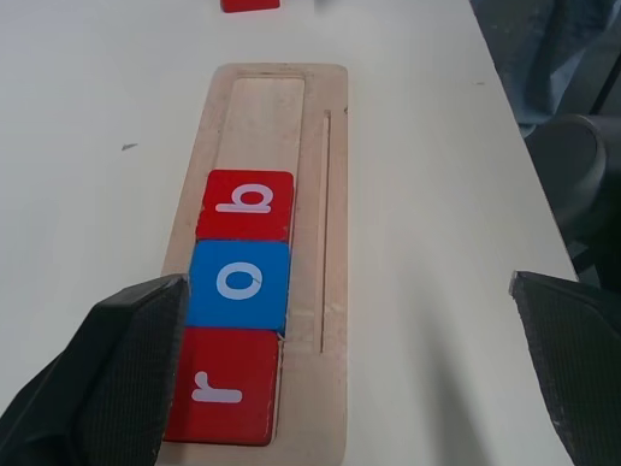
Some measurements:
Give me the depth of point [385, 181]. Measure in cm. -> 18.1
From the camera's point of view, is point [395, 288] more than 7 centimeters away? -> yep
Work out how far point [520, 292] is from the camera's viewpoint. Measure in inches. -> 3.9
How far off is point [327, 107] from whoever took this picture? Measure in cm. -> 19.8
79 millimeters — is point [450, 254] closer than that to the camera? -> nope
